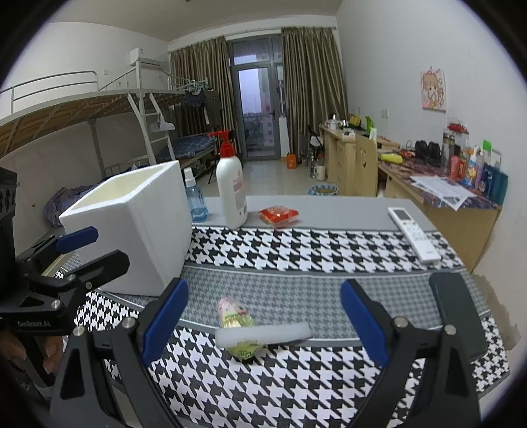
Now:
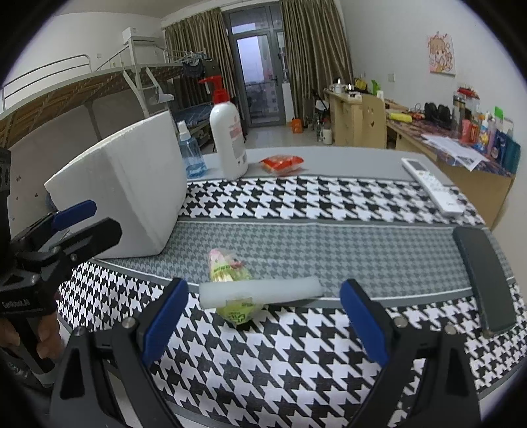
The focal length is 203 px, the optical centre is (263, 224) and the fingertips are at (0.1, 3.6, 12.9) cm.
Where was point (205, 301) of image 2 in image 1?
[221, 343]
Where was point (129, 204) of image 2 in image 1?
[148, 254]
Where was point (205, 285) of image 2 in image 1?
[220, 331]
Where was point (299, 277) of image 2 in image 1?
[292, 322]
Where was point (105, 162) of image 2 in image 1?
[128, 216]
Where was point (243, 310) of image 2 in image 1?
[249, 349]
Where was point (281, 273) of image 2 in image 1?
[278, 319]
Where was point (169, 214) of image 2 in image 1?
[178, 258]
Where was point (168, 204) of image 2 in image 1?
[177, 250]
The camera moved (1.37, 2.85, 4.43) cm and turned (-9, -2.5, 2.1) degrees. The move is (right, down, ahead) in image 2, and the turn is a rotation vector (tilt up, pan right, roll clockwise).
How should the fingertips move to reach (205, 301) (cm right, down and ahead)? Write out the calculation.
Same point in image 1: (221, 343)
Lens distortion: significant, but it mostly cancels in the depth
Corrected for the turn = (221, 343) rotated by (9, 2.5, -2.1) degrees = (236, 304)
Parallax in x = 236 - 205 = 31 px
Pixels from centre = 236 - 263 = -27 px
Depth = (focal length * move right - pixels from centre * move ahead) / parallax = (203 * 1.37 - (-27) * 4.43) / 31 = (278.11 - (-119.61)) / 31 = 397.72 / 31 = 12.8 cm
Right of the camera ≈ -4.0 cm
Down from the camera ≈ 5.3 cm
Offset = (right, down, depth) - fingertips = (-4.0, 5.3, 12.8) - (0.1, 3.6, 12.9) = (-4.1, 1.7, -0.1) cm
Between the fingers? maybe
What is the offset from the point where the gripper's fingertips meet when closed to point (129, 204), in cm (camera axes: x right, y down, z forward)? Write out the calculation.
Same point in image 1: (148, 254)
Lens distortion: too large to triangulate
Estimated depth ≈ 18.9 cm
Right of the camera ≈ -14.9 cm
Down from the camera ≈ -2.2 cm
Offset = (right, down, depth) - fingertips = (-14.9, -2.2, 18.9) - (0.1, 3.6, 12.9) = (-15.0, -5.8, 6.0) cm
Between the fingers? no
